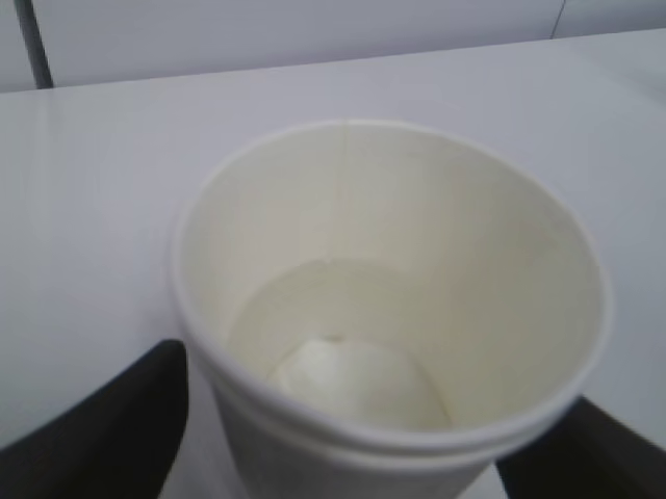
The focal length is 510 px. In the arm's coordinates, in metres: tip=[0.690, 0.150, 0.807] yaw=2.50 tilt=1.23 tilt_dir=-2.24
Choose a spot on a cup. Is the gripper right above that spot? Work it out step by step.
Cup: pixel (350, 368)
Going straight down, the gripper lands at: (333, 425)
Error right in the image ≈ 0.005 m
Error up in the image ≈ 0.017 m
Image right, in the arm's axes = (cos(yaw), sin(yaw)) = (cos(2.50), sin(2.50)) = (-0.801, 0.598)
Image up, in the arm's axes = (-sin(yaw), cos(yaw)) = (-0.598, -0.801)
Move = error right × image right + error up × image up = 0.005 × (-0.801, 0.598) + 0.017 × (-0.598, -0.801) = (-0.014, -0.011) m
Goal = tip + move = (0.690, 0.150) + (-0.014, -0.011) = (0.676, 0.139) m
Distance to move = √((-0.014)² + (-0.011)²) = 0.018 m
Lined up (within 0.02 m)? 0.018 < 0.02, so yes
